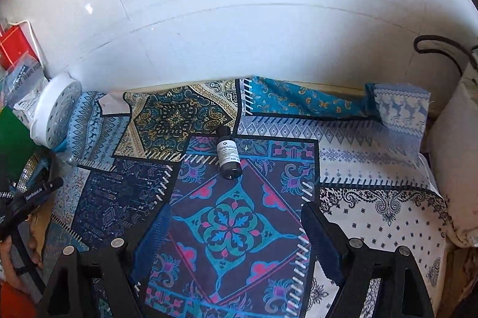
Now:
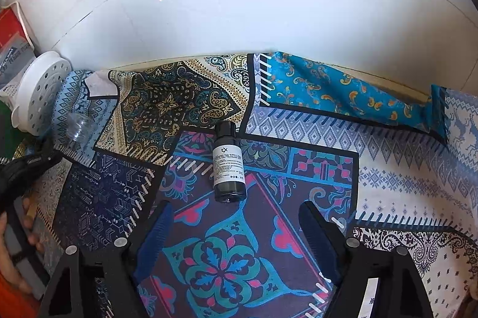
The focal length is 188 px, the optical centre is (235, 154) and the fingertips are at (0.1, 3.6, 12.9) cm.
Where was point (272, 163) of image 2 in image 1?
[257, 151]
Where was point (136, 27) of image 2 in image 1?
[151, 58]
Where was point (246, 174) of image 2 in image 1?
[240, 159]
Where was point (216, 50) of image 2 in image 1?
[213, 77]
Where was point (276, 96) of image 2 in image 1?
[257, 107]
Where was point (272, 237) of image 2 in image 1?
[262, 198]
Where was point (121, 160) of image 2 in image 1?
[141, 162]
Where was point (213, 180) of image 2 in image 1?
[218, 164]
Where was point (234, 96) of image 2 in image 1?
[226, 110]
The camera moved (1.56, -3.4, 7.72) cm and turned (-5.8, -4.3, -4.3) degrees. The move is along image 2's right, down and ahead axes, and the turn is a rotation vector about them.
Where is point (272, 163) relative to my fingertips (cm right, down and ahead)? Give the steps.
Match in image 1: (257, 151)
Lens distortion: small
Corrected for the turn = (257, 151) rotated by (5.8, 4.3, 4.3) degrees = (273, 134)
Shift in y = 134 - 163 = -29 px
Pixels from centre = 134 - 154 = -20 px
Depth = (focal length · move down - pixels from centre · move ahead) / shift = (188 · (-3.4) - (-20) · 7.72) / (-29) = (-639.2 - (-154.4)) / (-29) = -484.8 / (-29) = 16.7 cm
Right of the camera ≈ 3.4 cm
Down from the camera ≈ 0.7 cm
Offset = (right, down, depth) - fingertips = (3.4, 0.7, 16.7) - (0.1, 3.6, 12.9) = (3.3, -2.9, 3.8) cm
Between the fingers? no
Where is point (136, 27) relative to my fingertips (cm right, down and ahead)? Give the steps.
Match in image 1: (151, 58)
Lens distortion: too large to triangulate
Depth ≈ 16.8 cm
Right of the camera ≈ -12.2 cm
Down from the camera ≈ -15.7 cm
Offset = (right, down, depth) - fingertips = (-12.2, -15.7, 16.8) - (0.1, 3.6, 12.9) = (-12.3, -19.3, 3.9) cm
Between the fingers? no
